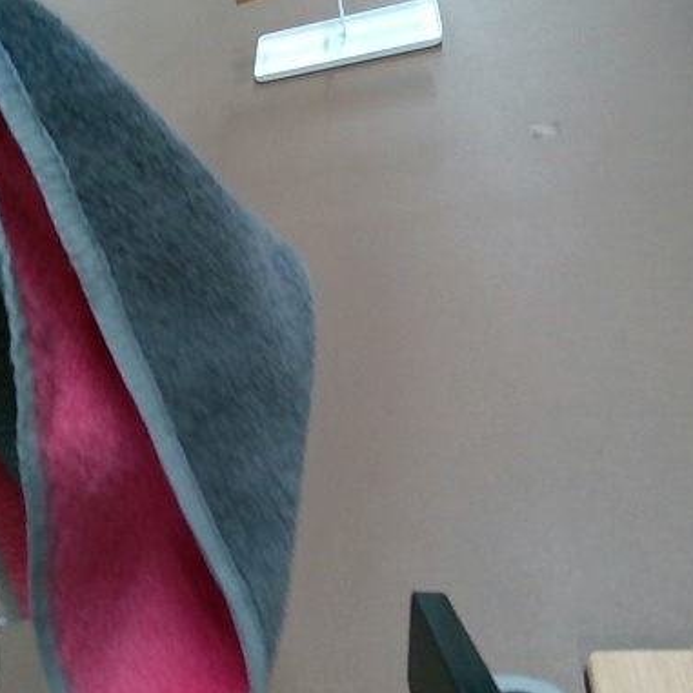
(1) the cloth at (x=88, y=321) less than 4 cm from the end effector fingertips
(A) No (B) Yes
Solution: (A)
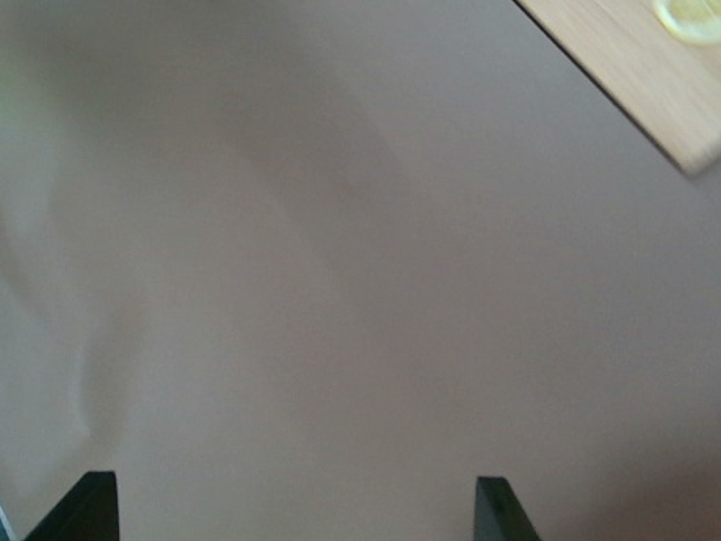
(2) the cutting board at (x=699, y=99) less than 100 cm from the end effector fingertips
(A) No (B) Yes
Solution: (B)
